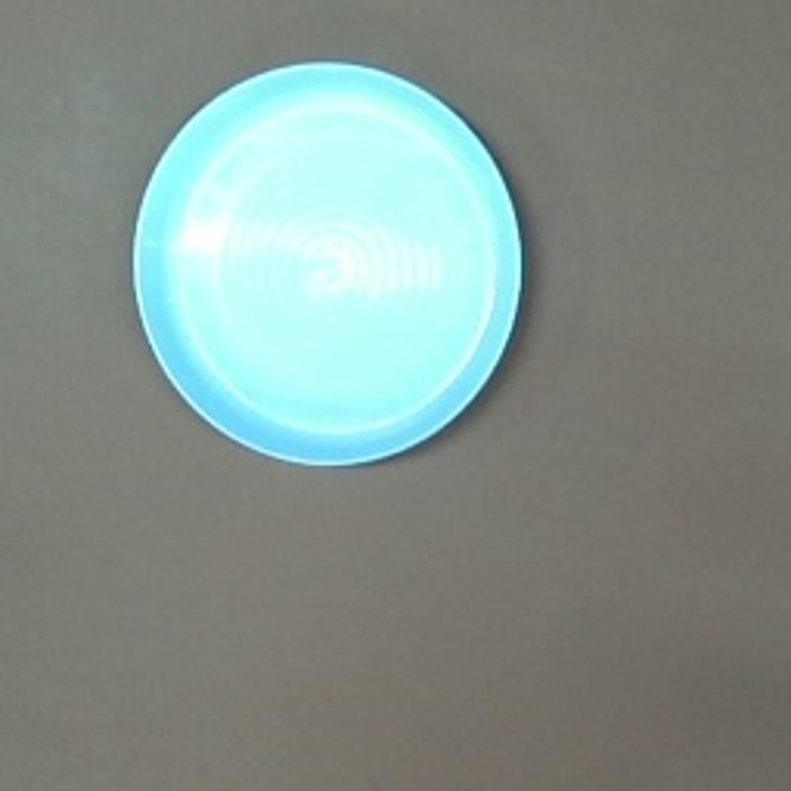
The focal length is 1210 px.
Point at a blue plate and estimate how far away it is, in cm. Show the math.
Location: (327, 221)
Edges: (327, 63), (327, 463)
Apparent size = 463 - 63 = 400 px
True size ≈ 18.6 cm
Distance from the camera = focal length × true size / apparent size = 1210 × 18.6 / 400 = 56.3 cm
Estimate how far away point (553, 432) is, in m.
0.587
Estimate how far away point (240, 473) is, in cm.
60.2
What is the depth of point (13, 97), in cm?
58.2
